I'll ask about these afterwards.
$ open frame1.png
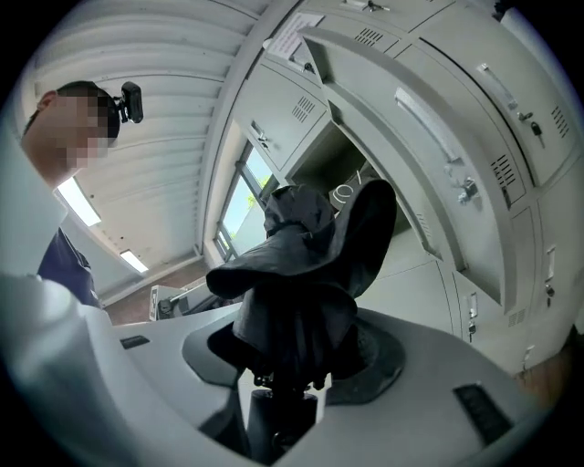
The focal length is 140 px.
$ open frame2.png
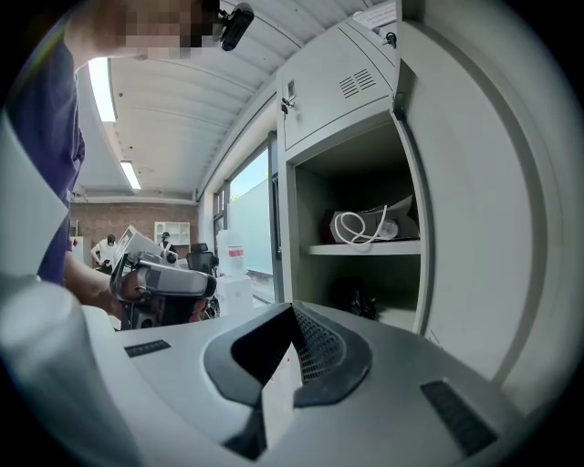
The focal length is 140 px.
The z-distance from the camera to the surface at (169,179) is 2443 millimeters.
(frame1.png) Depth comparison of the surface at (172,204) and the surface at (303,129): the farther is the surface at (172,204).
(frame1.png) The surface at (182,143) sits 1222 millimeters from the camera.
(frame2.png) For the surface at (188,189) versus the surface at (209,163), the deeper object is the surface at (188,189).
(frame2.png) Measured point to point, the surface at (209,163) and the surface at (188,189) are 1416 millimeters apart.
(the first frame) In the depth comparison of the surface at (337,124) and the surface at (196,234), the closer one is the surface at (337,124).
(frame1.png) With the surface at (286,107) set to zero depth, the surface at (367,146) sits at -88 millimeters.
